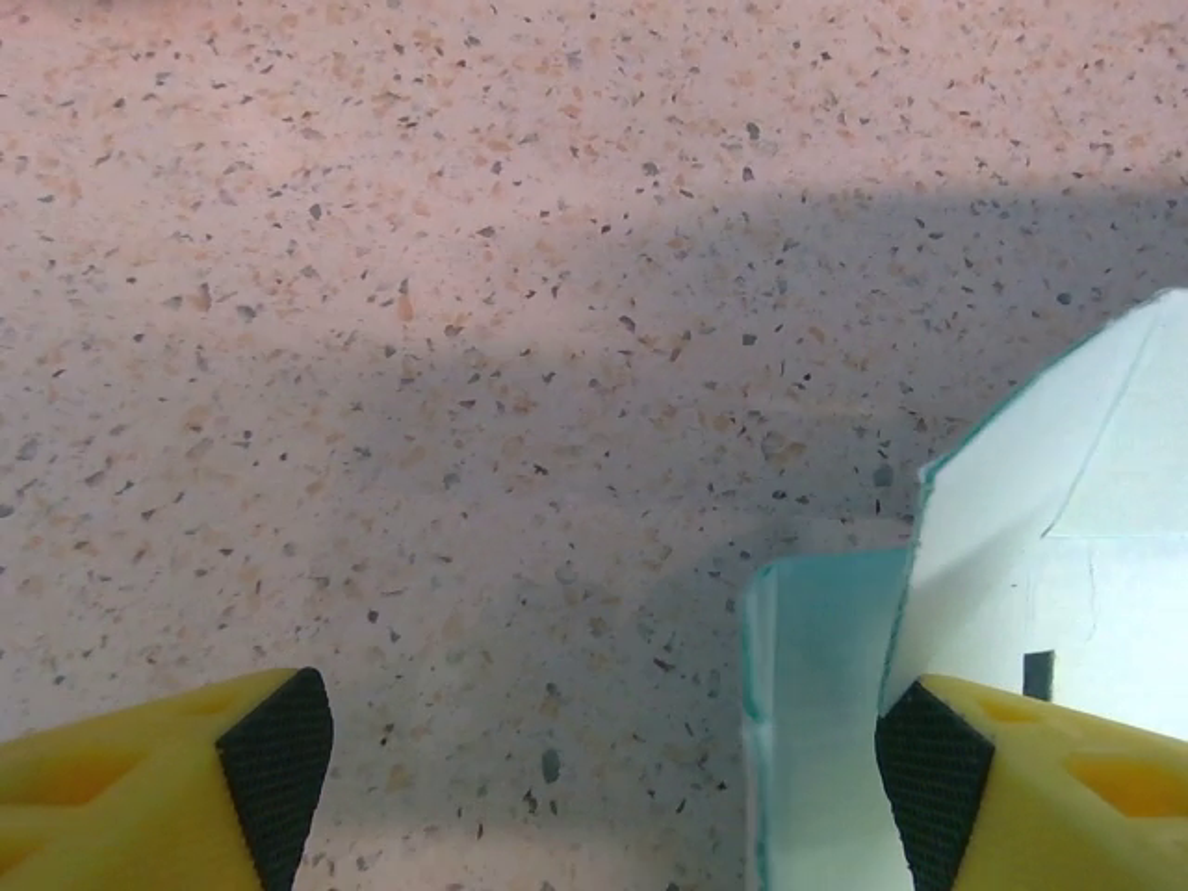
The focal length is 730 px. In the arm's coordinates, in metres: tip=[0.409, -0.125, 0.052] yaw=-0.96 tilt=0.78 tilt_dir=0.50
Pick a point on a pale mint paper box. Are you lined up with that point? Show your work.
Pale mint paper box: at (1086, 593)
Spot straight below the gripper: (580, 698)
Gap right in the picture ~ 0.103 m
Gap up in the picture ~ 0.020 m
Picture right, in the arm's axes = (cos(yaw), sin(yaw)) = (cos(-0.96), sin(-0.96)) = (0.574, -0.819)
Picture up, in the arm's axes = (-sin(yaw), cos(yaw)) = (0.819, 0.574)
Move = gap right * picture right + gap up * picture up = 0.103 * (0.574, -0.819) + 0.020 * (0.819, 0.574) = (0.076, -0.073) m
Target = tip + move = (0.409, -0.125) + (0.076, -0.073) = (0.485, -0.198) m
Length of the move = sqrt(0.076**2 + (-0.073)**2) = 0.105 m
Lined up (within 0.02 m)? 0.105 >= 0.02, so no
